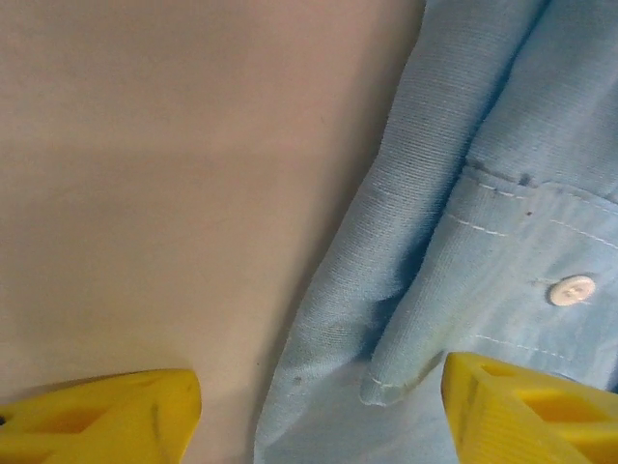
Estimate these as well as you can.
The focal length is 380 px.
Which side of the glossy white button @ (x=571, y=289) would you tap to send it toward the middle of the picture, left or right? right
I want to add a text label beside the glossy white button @ (x=571, y=289) on its side away from the gripper. Should it go to the left or right of the glossy white button @ (x=571, y=289)? right
